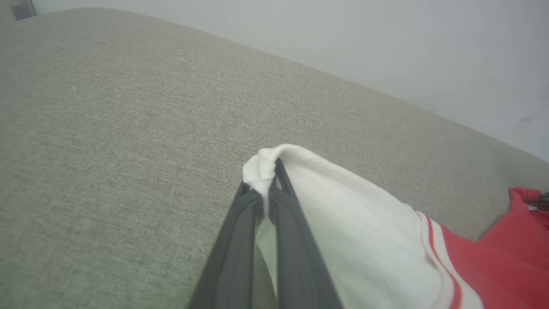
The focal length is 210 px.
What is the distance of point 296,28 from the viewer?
513mm

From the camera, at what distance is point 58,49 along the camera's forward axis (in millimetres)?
208

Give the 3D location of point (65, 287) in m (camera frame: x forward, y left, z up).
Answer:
(0.094, 0.102, -0.069)

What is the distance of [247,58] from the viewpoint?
30.7 centimetres

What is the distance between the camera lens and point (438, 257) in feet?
0.515

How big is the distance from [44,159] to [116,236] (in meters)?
0.075

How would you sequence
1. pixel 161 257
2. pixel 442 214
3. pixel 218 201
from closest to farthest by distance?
1. pixel 161 257
2. pixel 218 201
3. pixel 442 214

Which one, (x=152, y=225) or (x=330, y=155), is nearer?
(x=152, y=225)

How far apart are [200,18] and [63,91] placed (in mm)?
454

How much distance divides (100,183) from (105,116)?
0.062 m

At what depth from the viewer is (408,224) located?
16.6cm

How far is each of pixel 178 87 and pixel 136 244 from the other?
0.495 ft

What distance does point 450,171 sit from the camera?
0.786 ft

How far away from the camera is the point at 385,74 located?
559 millimetres

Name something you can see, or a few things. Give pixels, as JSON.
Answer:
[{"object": "garment", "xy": [364, 240]}]

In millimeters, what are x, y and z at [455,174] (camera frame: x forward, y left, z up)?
(238, -213, -32)

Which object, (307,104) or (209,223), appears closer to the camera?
(209,223)

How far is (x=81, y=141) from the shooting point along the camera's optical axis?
0.466ft
